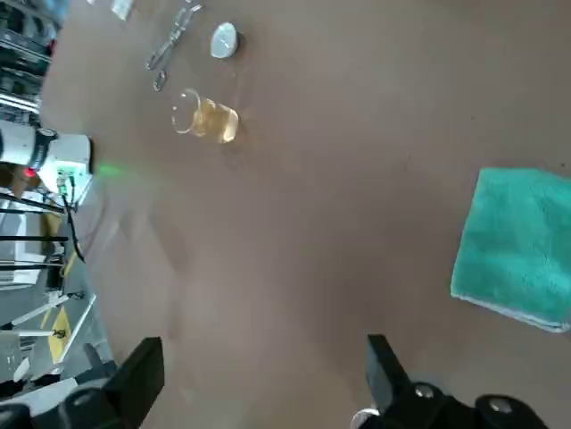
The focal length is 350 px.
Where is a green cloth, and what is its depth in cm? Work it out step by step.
Position in the image: (512, 267)
Endpoints: (507, 315), (542, 172)
Apparent size = sqrt((542 - 507)**2 + (315 - 172)**2) = 147 px
Actual size ~ 14.9 cm
Depth = focal length * actual size / apparent size = 350 * 14.9 / 147 = 35.5 cm
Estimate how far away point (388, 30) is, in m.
0.477
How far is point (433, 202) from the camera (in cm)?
42.0
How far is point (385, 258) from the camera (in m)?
0.451
